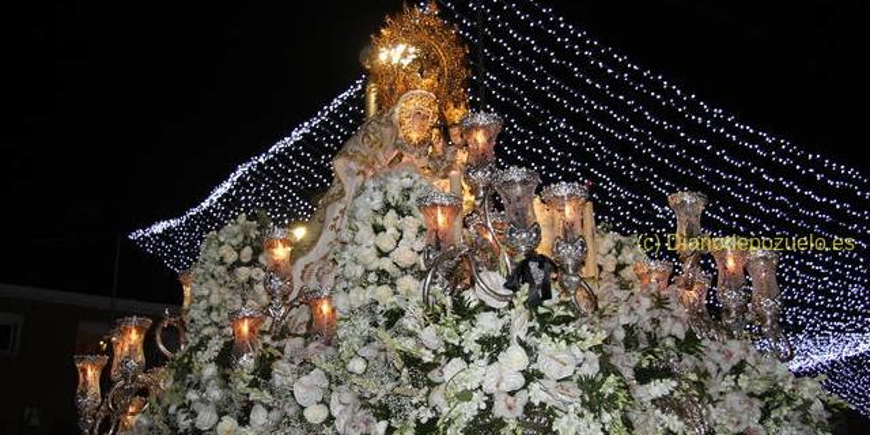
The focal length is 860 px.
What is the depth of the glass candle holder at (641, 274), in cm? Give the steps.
Endpoints: (638, 260), (643, 286)
Real span ≈ 21.4 cm
Span in the image = sqrt((643 - 638)^2 + (286 - 260)^2) = 26 px
Depth = focal length * real span / span in the image = 860 * 21.4 / 26 = 707.8 cm
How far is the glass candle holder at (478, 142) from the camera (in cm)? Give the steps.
Endpoints: (481, 111), (481, 165)
Real span ≈ 33.5 cm
Span in the image = 165 - 111 = 54 px
Depth = focal length * real span / span in the image = 860 * 33.5 / 54 = 533.5 cm
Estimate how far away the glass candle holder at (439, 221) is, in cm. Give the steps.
Endpoints: (439, 190), (439, 251)
Real span ≈ 33.6 cm
Span in the image = 251 - 190 = 61 px
Depth = focal length * real span / span in the image = 860 * 33.6 / 61 = 473.7 cm
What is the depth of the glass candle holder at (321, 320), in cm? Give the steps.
Endpoints: (318, 289), (328, 344)
Real span ≈ 35.0 cm
Span in the image = sqrt((328 - 318)^2 + (344 - 289)^2) = 56 px
Depth = focal length * real span / span in the image = 860 * 35.0 / 56 = 537.5 cm
